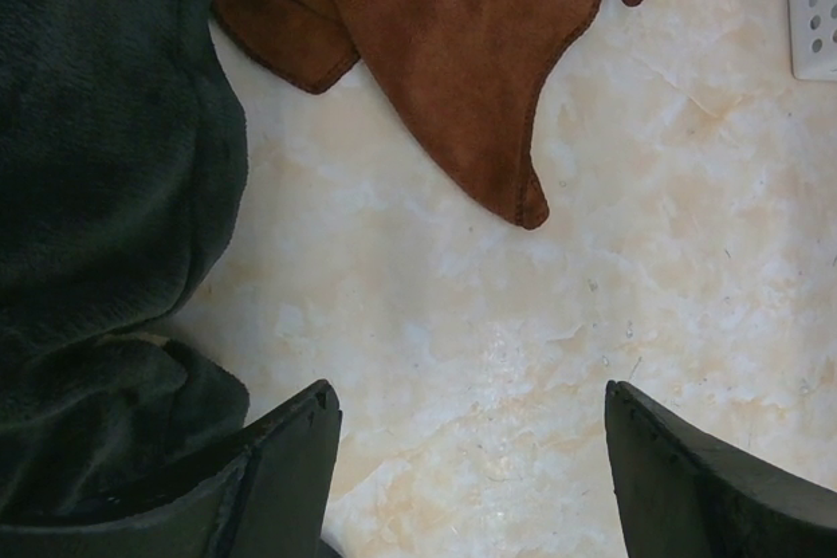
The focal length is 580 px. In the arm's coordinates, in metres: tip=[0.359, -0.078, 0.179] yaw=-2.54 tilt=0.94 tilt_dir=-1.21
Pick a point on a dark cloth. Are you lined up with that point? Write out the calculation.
Dark cloth: at (40, 201)
Going straight down, the gripper lands at: (374, 367)
Offset right in the picture ~ -0.105 m
Offset up in the picture ~ 0.049 m
Picture right, in the arm's axes = (cos(yaw), sin(yaw)) = (cos(-2.54), sin(-2.54)) = (-0.824, -0.566)
Picture up, in the arm's axes = (-sin(yaw), cos(yaw)) = (0.566, -0.824)
Move = offset right * picture right + offset up * picture up = -0.105 * (-0.824, -0.566) + 0.049 * (0.566, -0.824) = (0.114, 0.019) m
Goal = tip + move = (0.359, -0.078) + (0.114, 0.019) = (0.473, -0.059) m
Distance to move = sqrt(0.114**2 + 0.019**2) = 0.116 m
Lined up (within 0.02 m)? 0.116 >= 0.02, so no
